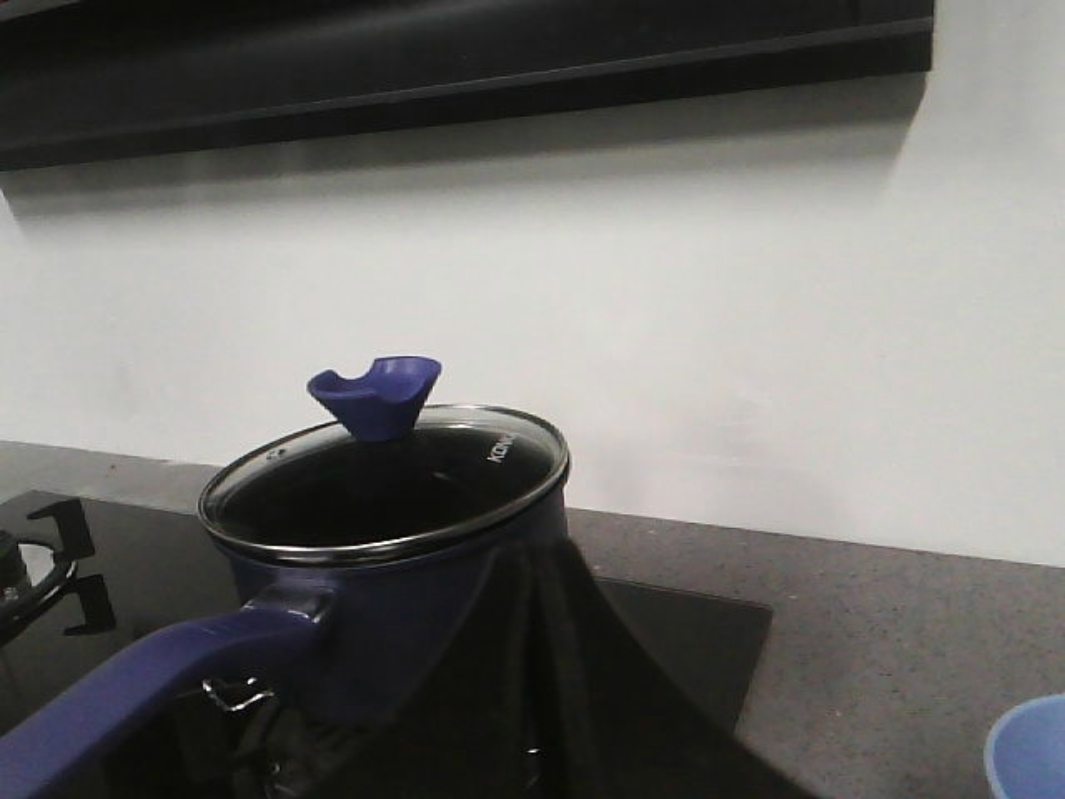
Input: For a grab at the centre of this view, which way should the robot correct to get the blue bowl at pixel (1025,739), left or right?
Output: right
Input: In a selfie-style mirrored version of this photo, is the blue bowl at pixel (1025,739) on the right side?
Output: no
